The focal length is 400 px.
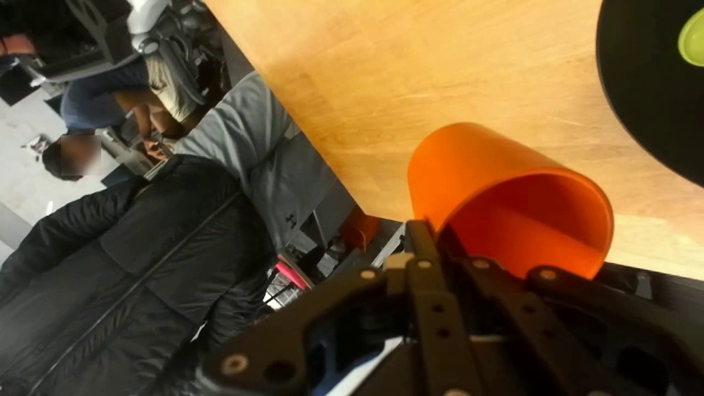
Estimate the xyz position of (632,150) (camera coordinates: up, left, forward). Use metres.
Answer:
(0.036, -0.203, 0.295)

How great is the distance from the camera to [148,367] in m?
0.91

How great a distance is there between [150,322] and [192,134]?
1.535ft

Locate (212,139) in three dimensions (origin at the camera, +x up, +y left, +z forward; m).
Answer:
(0.154, 0.359, 1.022)

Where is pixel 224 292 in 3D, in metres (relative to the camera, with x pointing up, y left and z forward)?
(-0.227, 0.319, 0.992)

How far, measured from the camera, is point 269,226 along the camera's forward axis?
105.5 centimetres

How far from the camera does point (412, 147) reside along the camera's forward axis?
49.6 cm

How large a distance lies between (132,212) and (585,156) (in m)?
0.92

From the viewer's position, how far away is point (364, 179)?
2.188ft

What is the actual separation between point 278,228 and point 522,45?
857 millimetres

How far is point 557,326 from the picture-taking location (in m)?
0.09

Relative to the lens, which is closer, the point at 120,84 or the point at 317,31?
the point at 317,31

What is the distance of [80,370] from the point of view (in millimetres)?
853

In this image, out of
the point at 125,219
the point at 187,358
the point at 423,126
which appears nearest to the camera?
the point at 423,126

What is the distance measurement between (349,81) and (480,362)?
17.31 inches

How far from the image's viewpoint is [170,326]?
36.65 inches

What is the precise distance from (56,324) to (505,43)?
0.98m

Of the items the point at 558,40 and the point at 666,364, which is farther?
the point at 558,40

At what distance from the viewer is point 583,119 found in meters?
0.30

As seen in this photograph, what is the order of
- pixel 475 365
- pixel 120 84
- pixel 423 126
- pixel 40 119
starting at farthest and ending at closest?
pixel 40 119 → pixel 120 84 → pixel 423 126 → pixel 475 365

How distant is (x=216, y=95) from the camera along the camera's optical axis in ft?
7.88

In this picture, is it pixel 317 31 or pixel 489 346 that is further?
pixel 317 31

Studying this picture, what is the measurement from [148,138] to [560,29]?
243.1 centimetres
